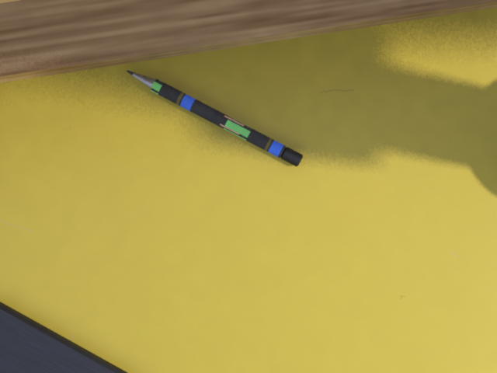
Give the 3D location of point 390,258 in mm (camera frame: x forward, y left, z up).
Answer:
(545, -92, -46)

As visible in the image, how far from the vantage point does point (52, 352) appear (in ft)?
1.733

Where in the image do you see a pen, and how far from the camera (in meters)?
[220, 119], 0.542 meters

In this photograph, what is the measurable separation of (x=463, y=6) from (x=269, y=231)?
190 mm

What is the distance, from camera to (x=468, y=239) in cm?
54.6

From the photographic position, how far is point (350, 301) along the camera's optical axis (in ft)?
1.782

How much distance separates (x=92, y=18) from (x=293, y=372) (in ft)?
0.849

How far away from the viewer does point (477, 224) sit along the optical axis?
1.795 feet

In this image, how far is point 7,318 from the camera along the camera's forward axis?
53.0 centimetres

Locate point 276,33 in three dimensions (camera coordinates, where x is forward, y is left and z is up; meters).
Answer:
(0.537, -0.018, 0.097)

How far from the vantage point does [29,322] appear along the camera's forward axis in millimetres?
531

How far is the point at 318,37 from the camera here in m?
0.555

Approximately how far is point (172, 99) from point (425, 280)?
20.0cm

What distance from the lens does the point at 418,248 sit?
1.791 feet

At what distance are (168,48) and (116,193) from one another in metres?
0.099
